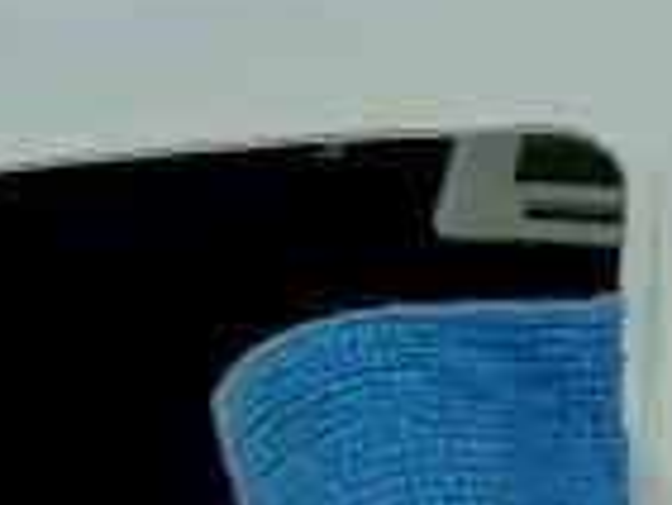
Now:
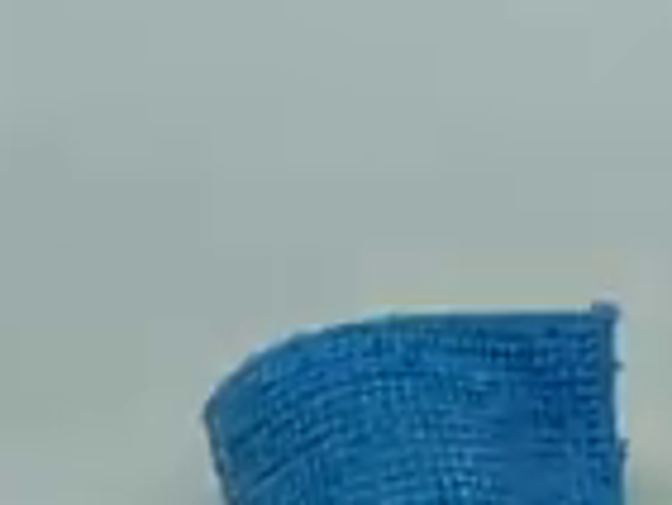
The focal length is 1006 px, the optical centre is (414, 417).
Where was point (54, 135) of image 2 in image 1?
out of view
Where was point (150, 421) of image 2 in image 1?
[307, 29]
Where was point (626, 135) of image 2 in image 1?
out of view
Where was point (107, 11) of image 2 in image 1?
out of view
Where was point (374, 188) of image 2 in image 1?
out of view
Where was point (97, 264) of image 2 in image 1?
out of view
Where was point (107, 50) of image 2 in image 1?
out of view
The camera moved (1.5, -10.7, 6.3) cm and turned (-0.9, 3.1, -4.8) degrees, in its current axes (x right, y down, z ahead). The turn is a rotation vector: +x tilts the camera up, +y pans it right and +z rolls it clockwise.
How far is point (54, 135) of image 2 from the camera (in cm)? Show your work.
In image 1: out of view, so can't triangulate
Estimated depth: about 22.3 cm
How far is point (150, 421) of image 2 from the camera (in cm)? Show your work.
In image 1: (307, 29)
Lens distortion: too large to triangulate
Estimated depth: about 17.7 cm
